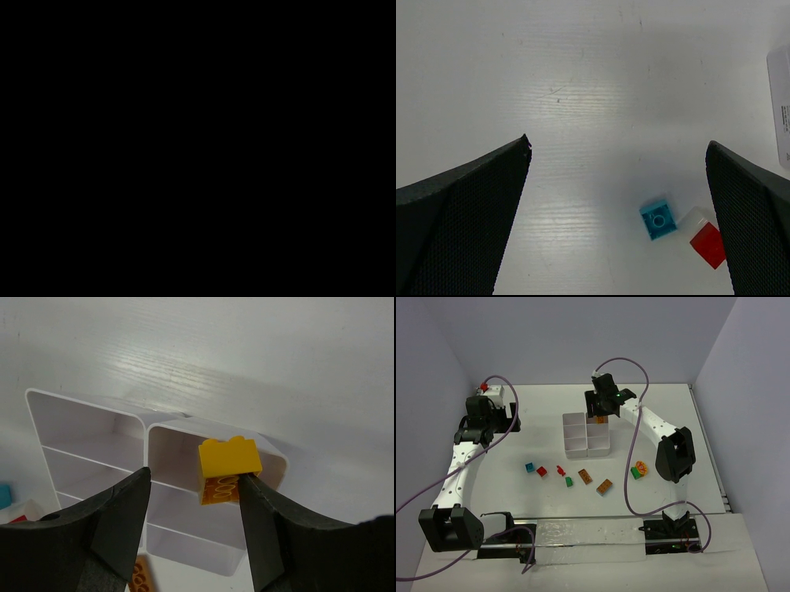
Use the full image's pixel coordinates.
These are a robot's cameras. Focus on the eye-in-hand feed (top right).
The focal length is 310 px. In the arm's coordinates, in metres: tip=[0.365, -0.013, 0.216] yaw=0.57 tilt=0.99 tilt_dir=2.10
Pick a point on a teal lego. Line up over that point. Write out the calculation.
Teal lego: pixel (658, 218)
Spot straight below the gripper: (613, 144)
Error right in the image ≈ 0.050 m
Error up in the image ≈ -0.081 m
Image right, in the arm's axes = (cos(yaw), sin(yaw)) = (cos(0.57), sin(0.57)) = (0.842, 0.540)
Image up, in the arm's axes = (-sin(yaw), cos(yaw)) = (-0.540, 0.842)
Move = error right × image right + error up × image up = 0.050 × (0.842, 0.540) + (-0.081) × (-0.540, 0.842) = (0.086, -0.041) m
New position = tip + move = (0.365, -0.013) + (0.086, -0.041) = (0.451, -0.054) m
Length of the move = √(0.086² + (-0.041)²) = 0.095 m
Lined up to begin with (within 0.02 m)? 0.095 ≥ 0.02, so no
